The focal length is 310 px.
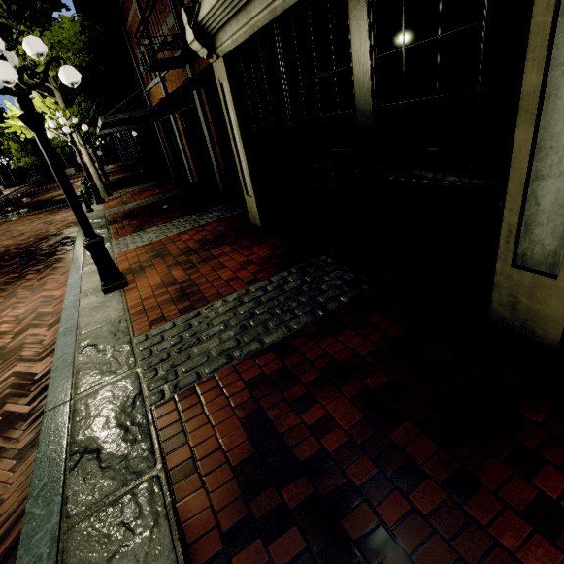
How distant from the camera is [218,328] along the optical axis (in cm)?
355

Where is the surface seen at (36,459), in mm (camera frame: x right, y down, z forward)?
(-1940, 1398, 2446)

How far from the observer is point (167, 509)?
197cm

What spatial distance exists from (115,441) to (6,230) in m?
15.0

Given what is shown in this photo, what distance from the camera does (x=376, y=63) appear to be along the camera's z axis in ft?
9.46

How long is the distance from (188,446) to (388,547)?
4.71ft

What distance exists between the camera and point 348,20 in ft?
9.70

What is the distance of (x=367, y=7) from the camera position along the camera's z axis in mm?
2677

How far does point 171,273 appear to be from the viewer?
526 cm

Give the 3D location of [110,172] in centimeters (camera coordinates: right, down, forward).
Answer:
(-1696, -1083, 2988)

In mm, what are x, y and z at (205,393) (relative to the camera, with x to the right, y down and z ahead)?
(-684, 988, 2771)

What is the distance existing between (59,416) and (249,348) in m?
1.81

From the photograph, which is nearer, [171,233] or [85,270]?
[85,270]

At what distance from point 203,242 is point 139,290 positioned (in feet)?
6.10

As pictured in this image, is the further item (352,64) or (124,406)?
(352,64)

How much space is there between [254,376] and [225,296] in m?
1.56

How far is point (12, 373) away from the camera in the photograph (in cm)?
379

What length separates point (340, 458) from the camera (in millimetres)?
2080

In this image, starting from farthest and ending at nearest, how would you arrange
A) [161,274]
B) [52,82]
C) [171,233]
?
[52,82] → [171,233] → [161,274]

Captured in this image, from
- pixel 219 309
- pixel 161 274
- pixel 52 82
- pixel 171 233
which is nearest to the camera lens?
pixel 219 309

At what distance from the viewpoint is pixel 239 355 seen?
309 cm

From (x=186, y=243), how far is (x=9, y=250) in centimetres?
718

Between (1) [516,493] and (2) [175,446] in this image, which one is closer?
(1) [516,493]
